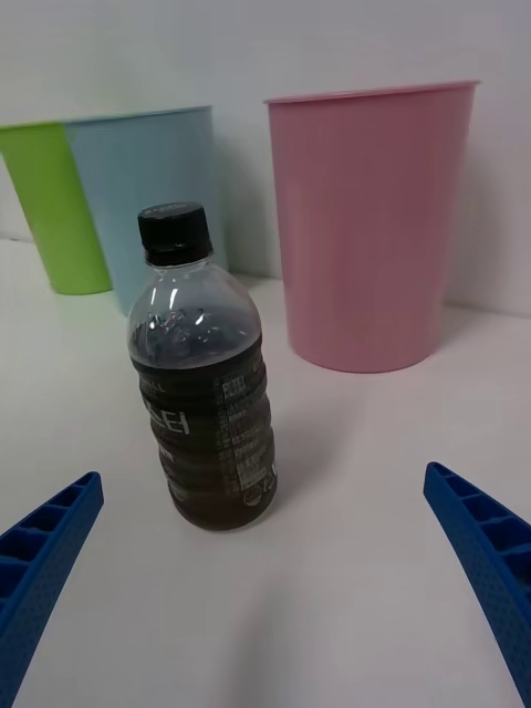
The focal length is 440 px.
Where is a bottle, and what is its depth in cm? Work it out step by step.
Position in the image: (204, 376)
Opposite edges: (137, 373), (262, 359)
Span in pixels = √((262 − 137)² + (373 − 359)²) = 126 px
True span ≈ 6.2 cm
Depth = focal length × true span / span in pixels = 440 × 6.2 / 126 = 21.7 cm
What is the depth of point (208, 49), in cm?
50.8
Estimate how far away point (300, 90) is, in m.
0.47
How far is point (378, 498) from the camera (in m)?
0.27
